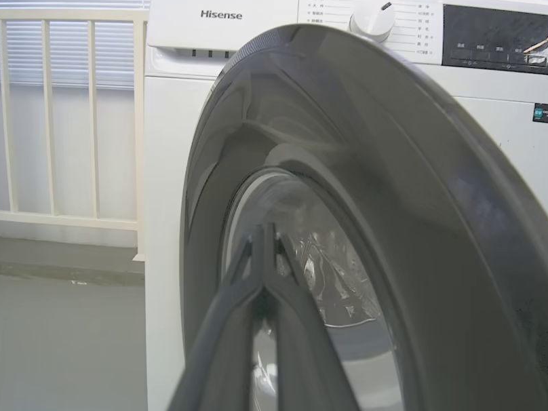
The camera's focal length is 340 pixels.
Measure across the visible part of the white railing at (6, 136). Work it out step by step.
Real size ≈ 73.7 cm
Endpoints: (5, 220), (8, 8)
Apparent size = √((8 - 5)² + (220 - 8)²) = 212 px
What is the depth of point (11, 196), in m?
1.199
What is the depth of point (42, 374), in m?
0.772
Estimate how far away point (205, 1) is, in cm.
41.6
